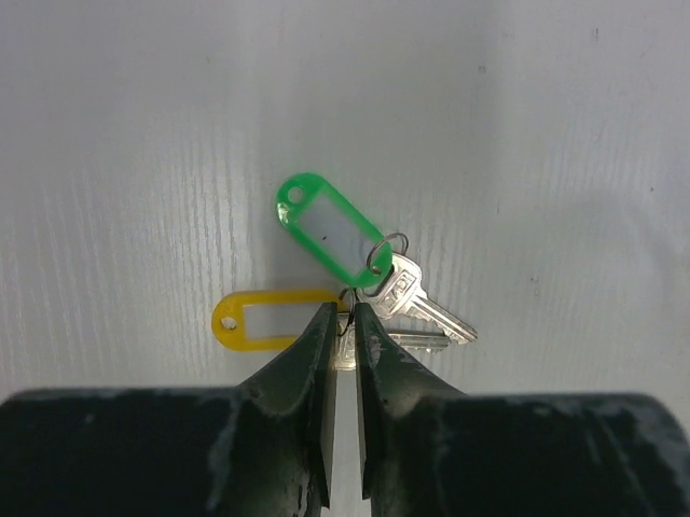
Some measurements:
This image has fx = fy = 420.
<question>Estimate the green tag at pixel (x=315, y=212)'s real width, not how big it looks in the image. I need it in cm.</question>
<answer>2 cm</answer>
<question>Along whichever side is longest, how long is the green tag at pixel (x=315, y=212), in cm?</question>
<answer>5 cm</answer>
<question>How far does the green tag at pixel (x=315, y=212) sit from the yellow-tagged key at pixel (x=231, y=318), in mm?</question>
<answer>49 mm</answer>
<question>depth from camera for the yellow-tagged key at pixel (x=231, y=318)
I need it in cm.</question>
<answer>15 cm</answer>
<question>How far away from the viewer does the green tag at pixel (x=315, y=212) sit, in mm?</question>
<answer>147 mm</answer>
